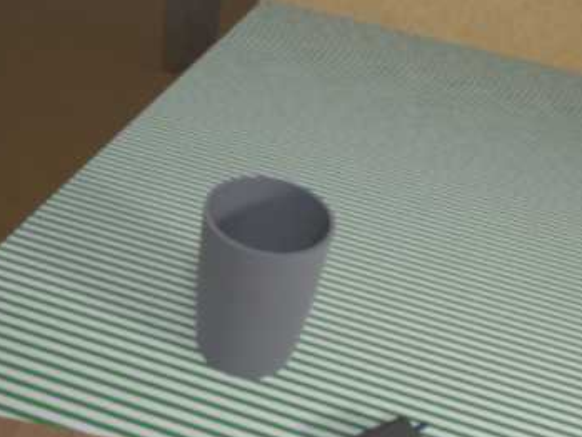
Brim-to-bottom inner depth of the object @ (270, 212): 11.0cm
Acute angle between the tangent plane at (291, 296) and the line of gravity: 1°
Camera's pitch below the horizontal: 36°
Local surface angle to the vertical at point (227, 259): 0°
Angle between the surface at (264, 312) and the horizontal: 88°
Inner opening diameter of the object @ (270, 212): 7.6cm
